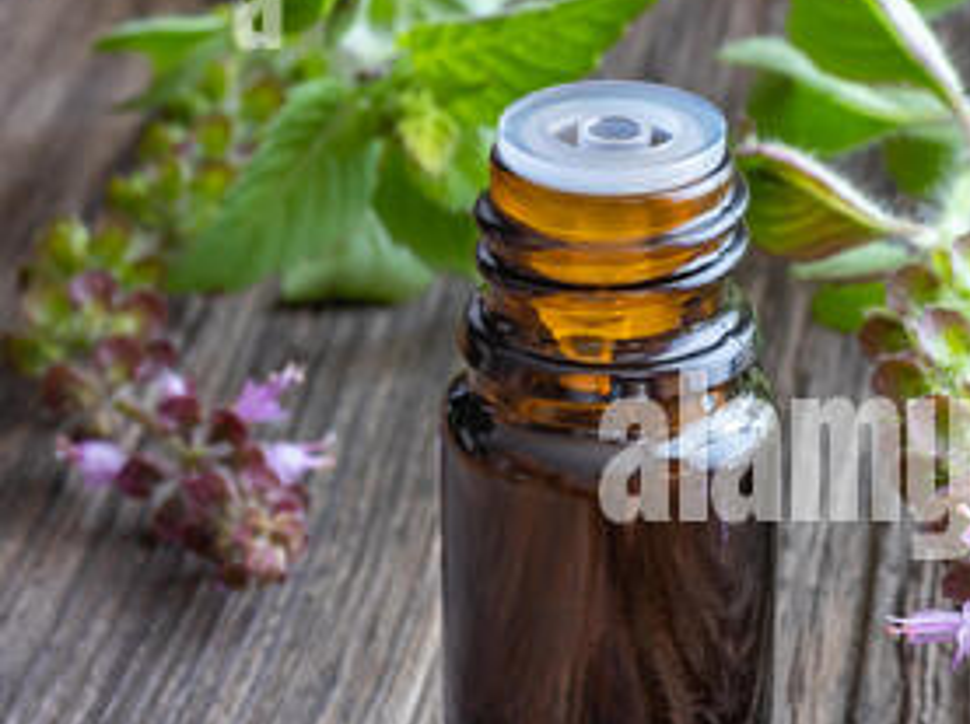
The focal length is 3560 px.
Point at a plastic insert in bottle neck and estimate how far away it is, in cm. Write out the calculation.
Pixel: (611, 138)
Edges: (499, 138), (726, 138)
Size in the image = 726 - 499 = 227 px
Real size: about 1.7 cm
Distance from the camera = focal length * real size / size in the image = 3560 * 1.7 / 227 = 26.7 cm
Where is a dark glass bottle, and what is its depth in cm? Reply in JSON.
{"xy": [576, 585], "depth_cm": 26.9}
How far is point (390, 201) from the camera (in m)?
0.338
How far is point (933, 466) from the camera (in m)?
0.276
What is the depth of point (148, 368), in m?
0.338
